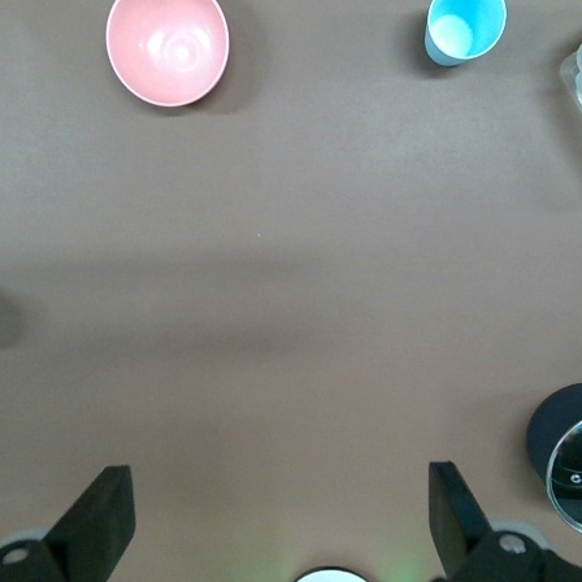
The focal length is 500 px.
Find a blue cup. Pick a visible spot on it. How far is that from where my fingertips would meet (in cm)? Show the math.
Where the fingertips would meet: at (282, 469), depth ≈ 16.4 cm
Blue cup: at (467, 11), depth ≈ 54.6 cm
Forward = object depth - fingertip depth = 54.6 - 16.4 = 38.2 cm
Right of the fingertips ≈ 17.6 cm
Down from the fingertips ≈ -36.1 cm
Distance = √(forward² + right² + down²) = √(38.2² + 17.6² + (-36.1)²) = 55.4 cm
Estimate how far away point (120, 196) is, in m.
0.626
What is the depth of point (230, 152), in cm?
60.8
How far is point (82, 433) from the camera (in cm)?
69.7
